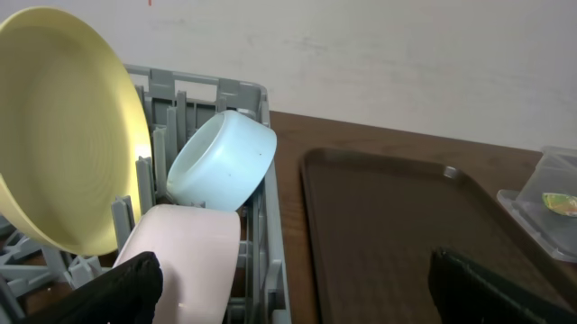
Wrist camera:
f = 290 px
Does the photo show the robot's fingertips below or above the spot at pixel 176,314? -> above
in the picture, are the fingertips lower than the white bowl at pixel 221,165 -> yes
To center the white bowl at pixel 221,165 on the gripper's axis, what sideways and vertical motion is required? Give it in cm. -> 5.6 cm left, 3.4 cm down
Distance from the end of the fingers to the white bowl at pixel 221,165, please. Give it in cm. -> roughly 15.5 cm
